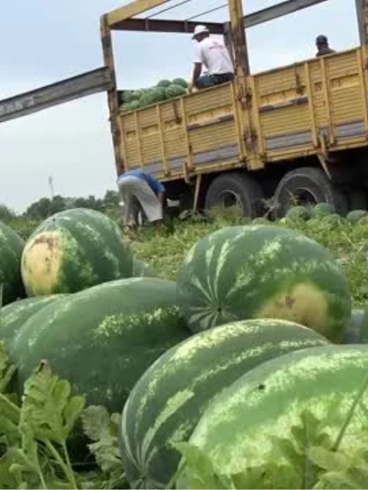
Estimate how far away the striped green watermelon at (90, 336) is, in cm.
173.0
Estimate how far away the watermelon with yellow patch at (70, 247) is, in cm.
249.8
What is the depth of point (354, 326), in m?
1.847
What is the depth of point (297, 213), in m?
10.672
